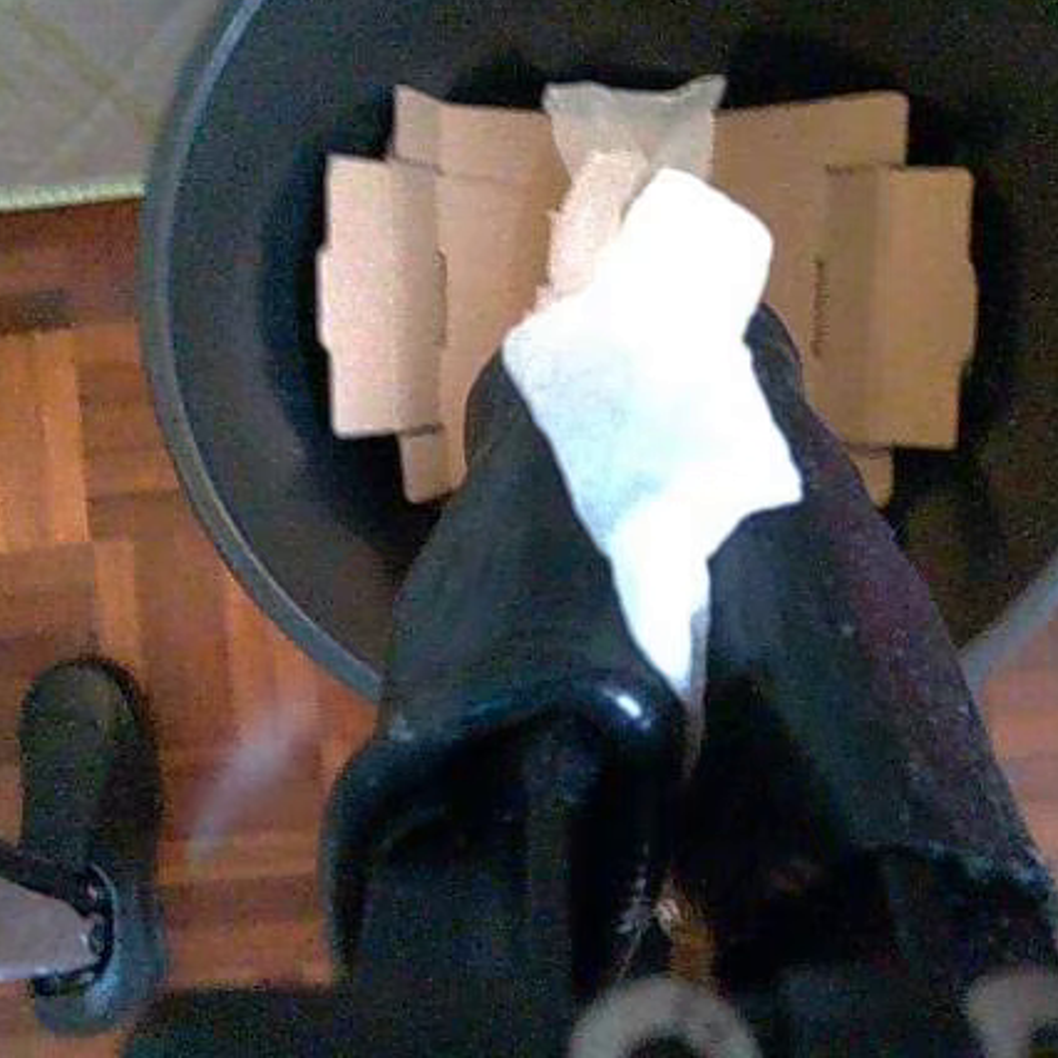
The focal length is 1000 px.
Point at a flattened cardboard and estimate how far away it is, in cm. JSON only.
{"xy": [895, 276], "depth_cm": 35.0}
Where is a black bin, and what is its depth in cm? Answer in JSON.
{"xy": [217, 512], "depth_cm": 27.8}
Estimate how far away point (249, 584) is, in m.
0.278
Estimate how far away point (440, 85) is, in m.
0.372
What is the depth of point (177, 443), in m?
0.278
